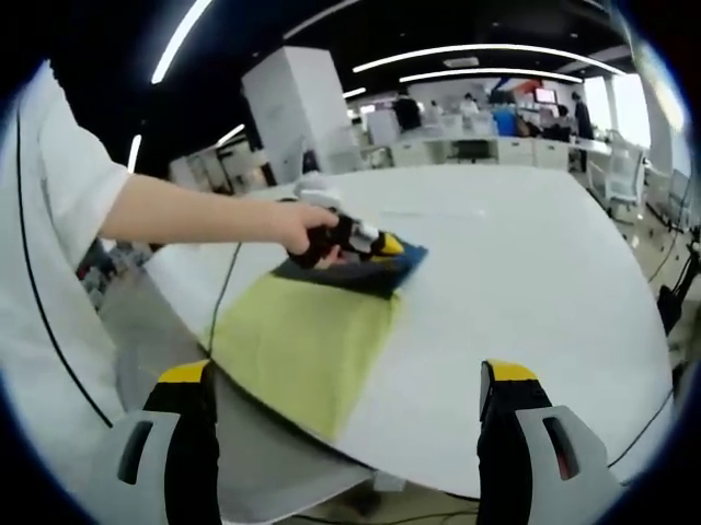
Input: Estimate the distance from the camera to the spot at pixel x=305, y=207. In centimetres, please. Just the number.
Output: 30.2
Input: how far away is the spot at pixel x=317, y=259 from the spot at pixel x=305, y=207
In centimetres, please. Just the number.
Output: 7.5
Input: the depth at the spot at pixel x=380, y=221? In centimetres, please. Just the number.
Output: 64.0
Input: The spot at pixel x=265, y=341 is it farther from camera than the spot at pixel x=366, y=108?
Output: no
Input: What is the direct line distance between the spot at pixel x=380, y=221 and the spot at pixel x=366, y=108? In centimetres, please. Just the number.
Output: 797.9
Input: Let me know the depth of the spot at pixel x=320, y=146. In centimetres, please. Just the number.
Output: 282.8
